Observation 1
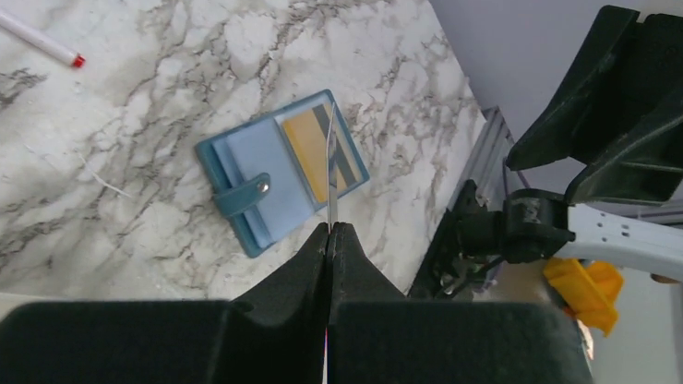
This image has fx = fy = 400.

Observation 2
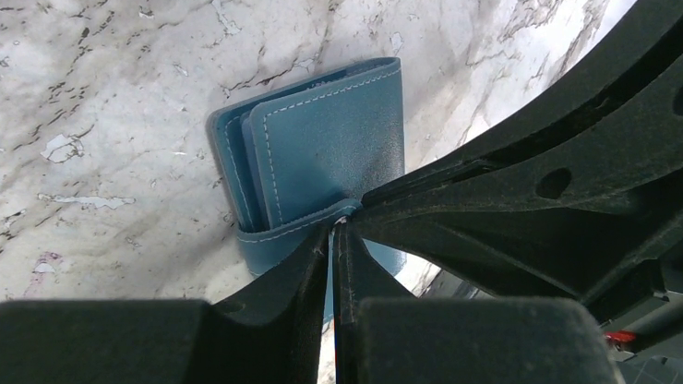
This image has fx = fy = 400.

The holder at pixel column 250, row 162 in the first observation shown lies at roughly 33 cm from the camera.
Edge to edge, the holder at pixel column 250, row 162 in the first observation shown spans 10 cm.
